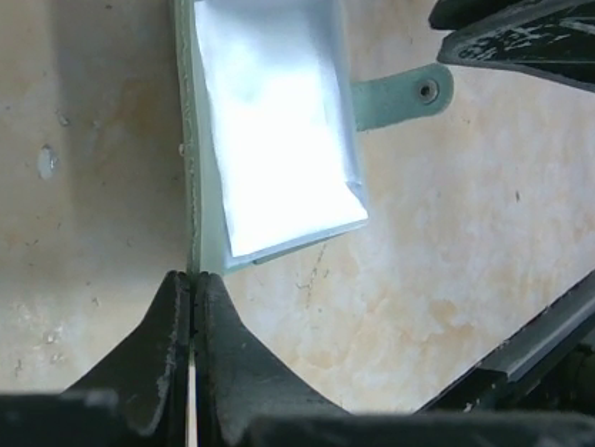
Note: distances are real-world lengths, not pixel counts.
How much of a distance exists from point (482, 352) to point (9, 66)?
0.316 metres

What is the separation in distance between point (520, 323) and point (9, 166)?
0.348 m

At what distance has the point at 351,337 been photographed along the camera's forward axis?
29.2 centimetres

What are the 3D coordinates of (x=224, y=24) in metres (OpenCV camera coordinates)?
(-0.024, -0.066, 0.203)

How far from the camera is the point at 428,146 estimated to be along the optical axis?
33.3 cm

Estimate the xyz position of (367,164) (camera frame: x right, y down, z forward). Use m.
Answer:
(0.031, -0.027, 0.295)

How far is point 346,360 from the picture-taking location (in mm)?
290

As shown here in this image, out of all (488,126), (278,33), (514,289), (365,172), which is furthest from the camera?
(514,289)

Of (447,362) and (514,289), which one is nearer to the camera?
(447,362)

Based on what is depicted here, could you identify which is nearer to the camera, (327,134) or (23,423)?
(23,423)

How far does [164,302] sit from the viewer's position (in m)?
0.119

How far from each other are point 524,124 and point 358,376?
212 millimetres

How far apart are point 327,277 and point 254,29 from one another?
11.6 centimetres

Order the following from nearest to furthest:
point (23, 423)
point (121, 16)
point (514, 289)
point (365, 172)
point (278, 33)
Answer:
point (23, 423)
point (121, 16)
point (278, 33)
point (365, 172)
point (514, 289)

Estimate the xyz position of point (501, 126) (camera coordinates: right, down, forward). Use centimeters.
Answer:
(12.0, -5.9, 39.4)

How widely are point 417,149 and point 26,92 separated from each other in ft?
0.683

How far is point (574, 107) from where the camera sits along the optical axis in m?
0.475

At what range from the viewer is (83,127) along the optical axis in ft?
0.605

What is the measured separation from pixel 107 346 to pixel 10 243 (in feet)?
0.158

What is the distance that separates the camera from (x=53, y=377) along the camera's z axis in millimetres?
181

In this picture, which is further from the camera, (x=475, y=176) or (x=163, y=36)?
(x=475, y=176)

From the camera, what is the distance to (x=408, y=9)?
31.5 centimetres

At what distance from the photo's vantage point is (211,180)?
0.501 ft
